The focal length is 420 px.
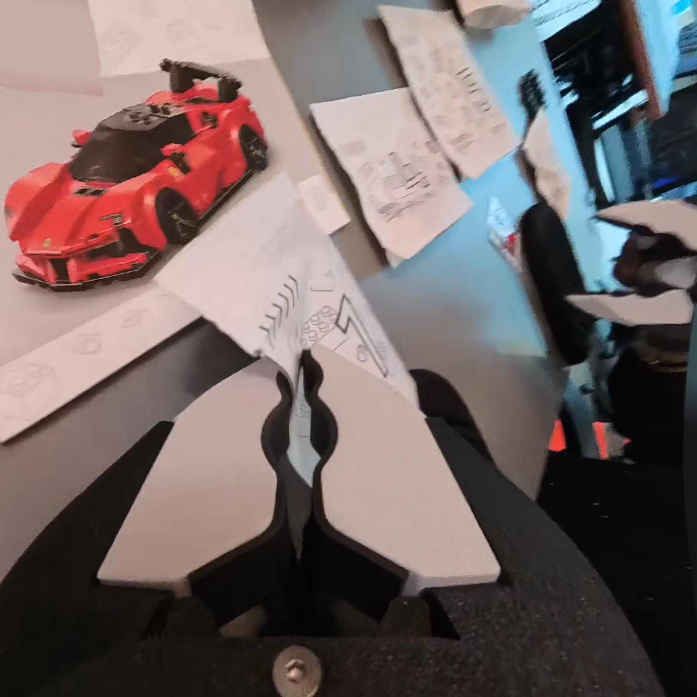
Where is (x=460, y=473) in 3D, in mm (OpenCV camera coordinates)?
(21, 24, 83)

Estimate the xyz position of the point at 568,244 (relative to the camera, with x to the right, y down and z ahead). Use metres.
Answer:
(0.254, -0.119, 0.544)

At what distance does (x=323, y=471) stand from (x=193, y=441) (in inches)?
1.15

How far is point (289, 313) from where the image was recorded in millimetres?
134

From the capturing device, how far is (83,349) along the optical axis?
0.123 meters

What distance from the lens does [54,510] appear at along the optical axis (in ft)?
0.360

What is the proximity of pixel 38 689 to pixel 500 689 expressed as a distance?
0.182 ft

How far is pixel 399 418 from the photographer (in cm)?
9.7

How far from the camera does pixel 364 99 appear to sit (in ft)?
0.944

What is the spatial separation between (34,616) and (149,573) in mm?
16

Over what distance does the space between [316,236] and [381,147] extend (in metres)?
0.137

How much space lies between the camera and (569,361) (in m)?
0.518

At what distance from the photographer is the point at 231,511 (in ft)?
0.232

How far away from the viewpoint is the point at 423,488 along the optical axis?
0.260 ft

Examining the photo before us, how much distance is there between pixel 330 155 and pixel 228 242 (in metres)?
0.144

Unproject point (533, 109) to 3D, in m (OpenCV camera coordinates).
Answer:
(0.232, -0.305, 0.602)

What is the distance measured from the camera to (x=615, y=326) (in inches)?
20.44
